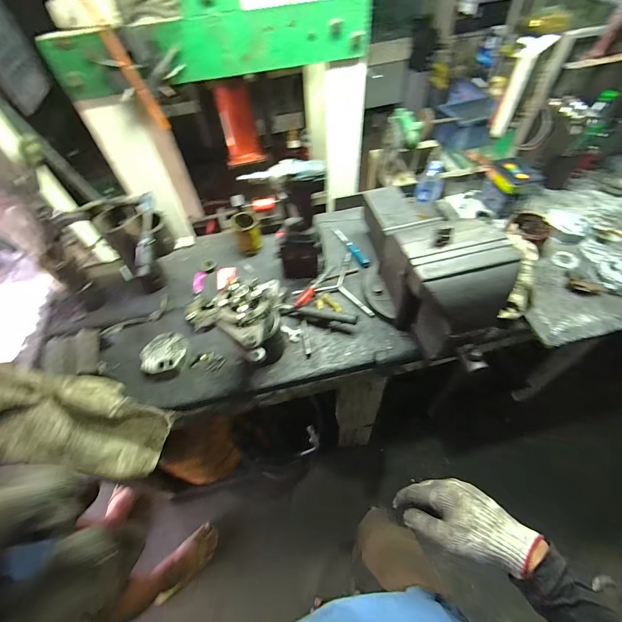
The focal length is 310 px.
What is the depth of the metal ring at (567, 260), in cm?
85.6
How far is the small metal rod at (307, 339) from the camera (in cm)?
80.2
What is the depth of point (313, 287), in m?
0.870
